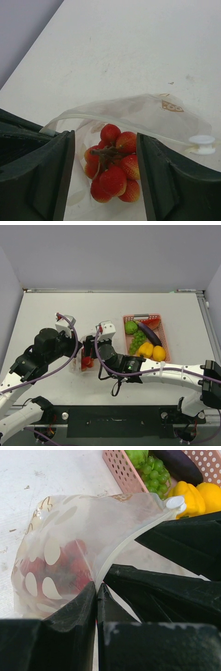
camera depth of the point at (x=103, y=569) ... 0.132m
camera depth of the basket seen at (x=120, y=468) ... 0.399m
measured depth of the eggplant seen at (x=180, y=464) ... 0.435m
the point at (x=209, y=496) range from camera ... 0.420m
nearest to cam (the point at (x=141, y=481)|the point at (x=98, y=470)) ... the point at (x=141, y=481)
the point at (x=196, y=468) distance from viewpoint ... 0.449m
